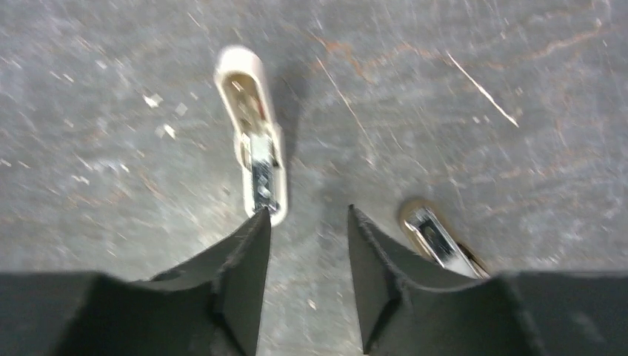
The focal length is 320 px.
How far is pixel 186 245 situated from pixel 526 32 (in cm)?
27.7

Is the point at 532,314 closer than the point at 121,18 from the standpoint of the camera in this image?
Yes

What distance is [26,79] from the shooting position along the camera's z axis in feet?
0.758

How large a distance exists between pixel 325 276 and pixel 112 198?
0.529 feet

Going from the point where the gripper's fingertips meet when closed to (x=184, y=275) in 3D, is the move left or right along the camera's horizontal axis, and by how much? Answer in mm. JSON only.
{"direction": "left", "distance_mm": 28}

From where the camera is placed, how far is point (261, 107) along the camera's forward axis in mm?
184

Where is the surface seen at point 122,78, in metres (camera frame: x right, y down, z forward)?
(-0.136, -0.072, 0.228)

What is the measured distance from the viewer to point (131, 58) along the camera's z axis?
0.228 m

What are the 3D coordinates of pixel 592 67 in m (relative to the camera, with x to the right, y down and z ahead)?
(0.189, -0.076, 0.214)

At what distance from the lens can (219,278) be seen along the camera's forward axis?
0.235 feet

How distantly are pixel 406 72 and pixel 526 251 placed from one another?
0.147m

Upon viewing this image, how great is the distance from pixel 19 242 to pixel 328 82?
25.1 cm

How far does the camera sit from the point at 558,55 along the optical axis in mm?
215

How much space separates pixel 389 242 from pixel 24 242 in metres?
0.269

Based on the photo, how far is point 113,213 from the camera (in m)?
0.228

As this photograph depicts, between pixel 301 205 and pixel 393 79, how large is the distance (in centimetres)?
10.7

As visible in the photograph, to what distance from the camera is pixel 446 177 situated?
21.8 centimetres

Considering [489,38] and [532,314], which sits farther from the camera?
[489,38]

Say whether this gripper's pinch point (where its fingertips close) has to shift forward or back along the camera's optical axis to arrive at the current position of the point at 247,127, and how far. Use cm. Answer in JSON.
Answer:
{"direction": "forward", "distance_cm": 4.7}

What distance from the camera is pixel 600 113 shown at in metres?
0.214

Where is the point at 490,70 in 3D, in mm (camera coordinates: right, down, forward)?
(122, -74, 217)

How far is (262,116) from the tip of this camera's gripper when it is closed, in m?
0.073

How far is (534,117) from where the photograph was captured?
216 mm

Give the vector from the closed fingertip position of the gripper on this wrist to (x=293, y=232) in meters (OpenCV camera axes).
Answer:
(-0.011, 0.020, 0.073)

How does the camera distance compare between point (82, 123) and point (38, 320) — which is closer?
point (38, 320)
